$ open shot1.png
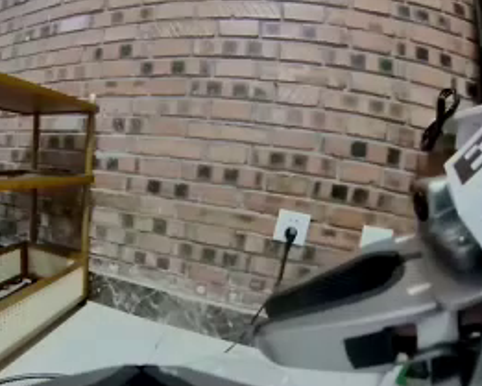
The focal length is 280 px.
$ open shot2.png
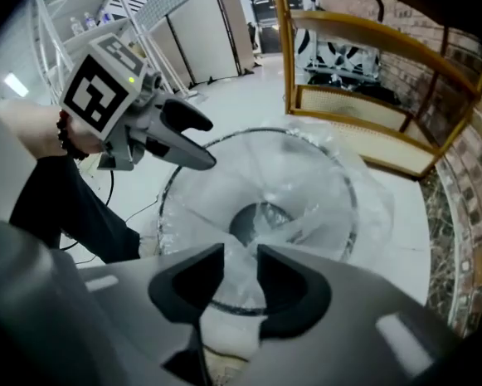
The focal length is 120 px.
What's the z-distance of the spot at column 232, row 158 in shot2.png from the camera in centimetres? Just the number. 22.4
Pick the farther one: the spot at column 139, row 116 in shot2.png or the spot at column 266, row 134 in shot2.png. spot at column 266, row 134 in shot2.png
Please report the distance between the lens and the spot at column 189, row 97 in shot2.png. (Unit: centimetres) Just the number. 99.5
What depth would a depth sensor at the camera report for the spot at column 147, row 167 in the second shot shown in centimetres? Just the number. 62.0
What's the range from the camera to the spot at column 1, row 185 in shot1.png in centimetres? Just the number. 39.3
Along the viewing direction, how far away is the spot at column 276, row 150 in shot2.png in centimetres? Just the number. 20.8
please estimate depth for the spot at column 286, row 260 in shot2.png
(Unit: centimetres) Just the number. 7.5
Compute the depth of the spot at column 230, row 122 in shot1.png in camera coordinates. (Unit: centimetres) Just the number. 79.7
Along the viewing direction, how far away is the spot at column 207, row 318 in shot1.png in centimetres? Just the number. 82.4
